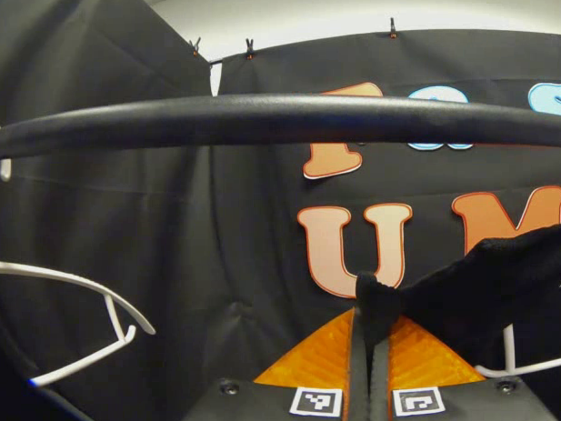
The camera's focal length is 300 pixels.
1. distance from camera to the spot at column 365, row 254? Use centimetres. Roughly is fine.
75
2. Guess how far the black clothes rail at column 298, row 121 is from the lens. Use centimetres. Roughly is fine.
9
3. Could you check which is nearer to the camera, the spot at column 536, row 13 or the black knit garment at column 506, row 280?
black knit garment at column 506, row 280
